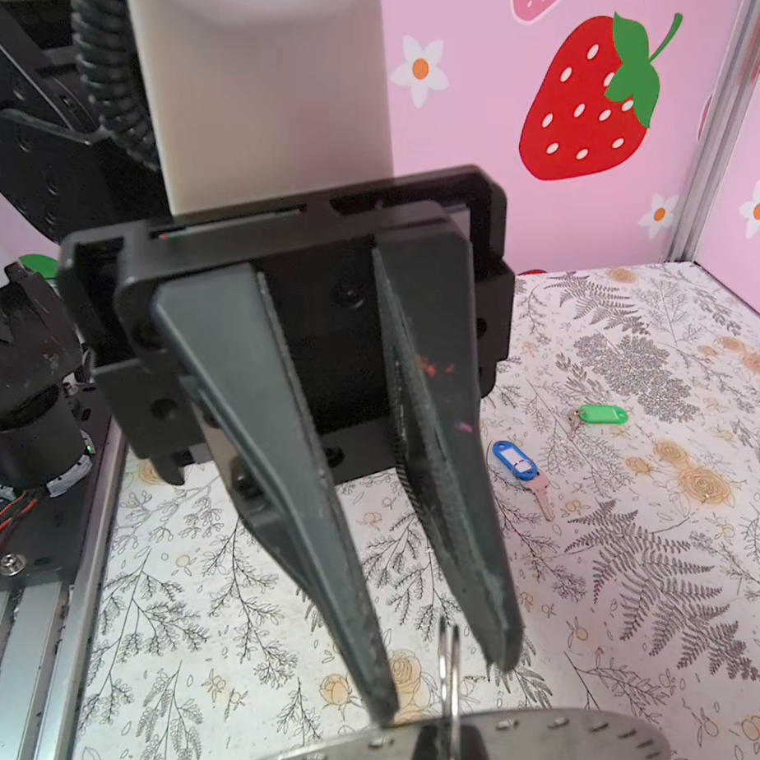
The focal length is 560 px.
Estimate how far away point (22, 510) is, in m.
0.39
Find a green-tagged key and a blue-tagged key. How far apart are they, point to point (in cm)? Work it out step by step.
Green-tagged key: pixel (595, 413), depth ≈ 53.5 cm
Blue-tagged key: pixel (507, 451), depth ≈ 48.8 cm
Difference across the image ≈ 9.6 cm
Depth difference = 53.5 − 48.8 = 4.7 cm
Straight-line distance = √(difference across the image² + depth difference²) = √(9.6² + 4.7²) = 10.7 cm
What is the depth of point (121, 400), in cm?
12.4
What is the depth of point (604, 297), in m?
0.70
